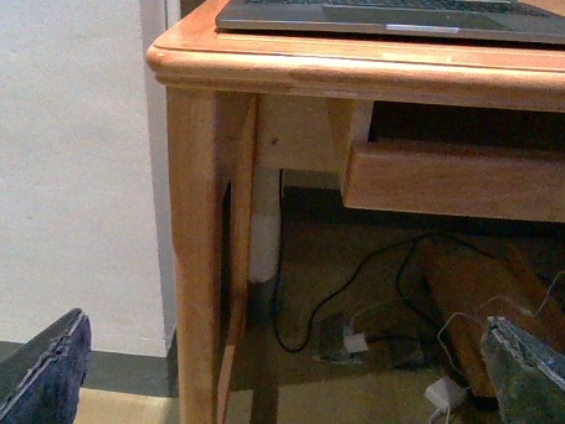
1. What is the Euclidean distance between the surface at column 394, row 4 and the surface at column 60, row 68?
16.4 in
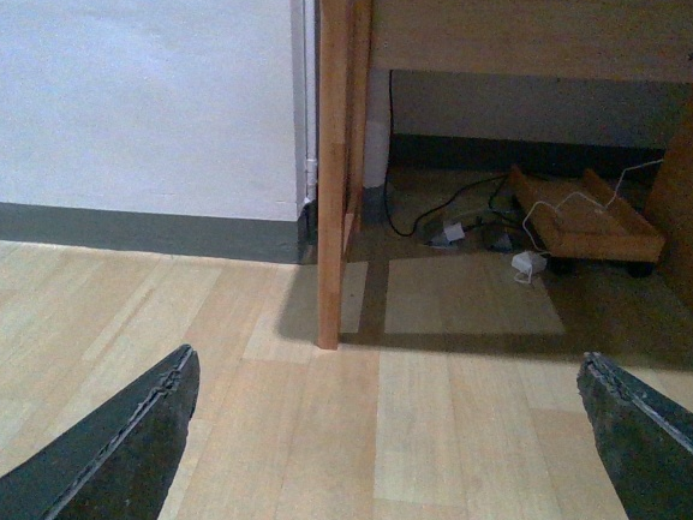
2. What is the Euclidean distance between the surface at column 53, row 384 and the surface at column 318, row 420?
17.2 in
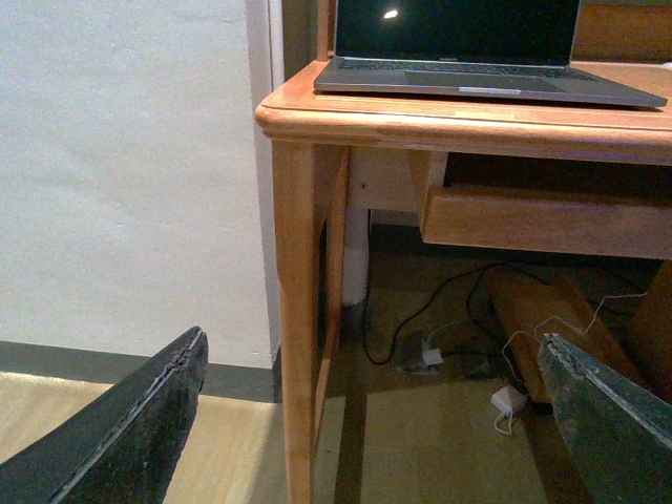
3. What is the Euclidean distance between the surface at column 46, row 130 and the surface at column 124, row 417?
30.1 in
